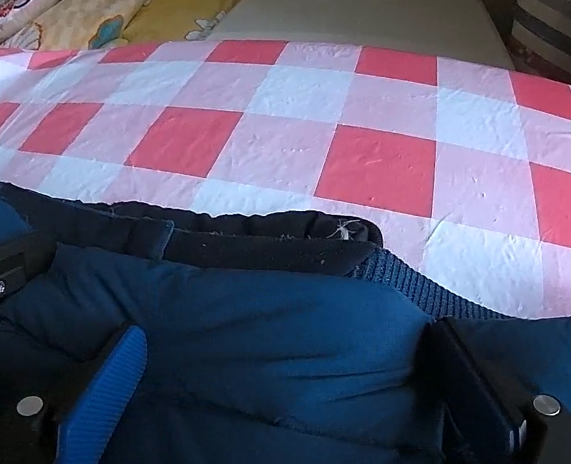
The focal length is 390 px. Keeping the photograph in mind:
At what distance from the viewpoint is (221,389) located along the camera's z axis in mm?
99

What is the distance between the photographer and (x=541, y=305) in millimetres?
141

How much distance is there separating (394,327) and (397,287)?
0.060ft

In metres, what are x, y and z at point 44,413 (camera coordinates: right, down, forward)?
(-0.051, 0.039, 0.064)

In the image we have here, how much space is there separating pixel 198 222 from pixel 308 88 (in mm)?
123

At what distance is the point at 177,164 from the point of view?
20.6 cm

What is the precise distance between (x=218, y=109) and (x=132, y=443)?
0.195 meters

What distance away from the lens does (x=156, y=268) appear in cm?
12.4

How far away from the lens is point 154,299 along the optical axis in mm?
116

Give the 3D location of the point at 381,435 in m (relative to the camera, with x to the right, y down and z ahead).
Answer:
(0.026, 0.054, 0.091)

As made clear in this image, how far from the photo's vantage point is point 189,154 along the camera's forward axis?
0.210m

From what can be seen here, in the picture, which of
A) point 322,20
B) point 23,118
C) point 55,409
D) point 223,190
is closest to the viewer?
point 55,409

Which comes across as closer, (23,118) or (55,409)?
(55,409)

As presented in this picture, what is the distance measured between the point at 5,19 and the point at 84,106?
26.23 inches

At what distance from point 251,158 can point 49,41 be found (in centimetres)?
67.9

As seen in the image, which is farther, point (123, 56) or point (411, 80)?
point (123, 56)

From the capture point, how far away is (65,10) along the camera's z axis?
62.1 centimetres

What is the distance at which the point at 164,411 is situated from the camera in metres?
0.097

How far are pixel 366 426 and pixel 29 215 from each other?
6.71 inches

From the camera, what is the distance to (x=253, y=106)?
230 mm

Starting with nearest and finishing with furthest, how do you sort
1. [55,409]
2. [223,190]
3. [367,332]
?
[55,409] → [367,332] → [223,190]

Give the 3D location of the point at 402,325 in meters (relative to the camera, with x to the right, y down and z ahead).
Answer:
(0.034, 0.027, 0.107)

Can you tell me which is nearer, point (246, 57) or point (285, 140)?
point (285, 140)
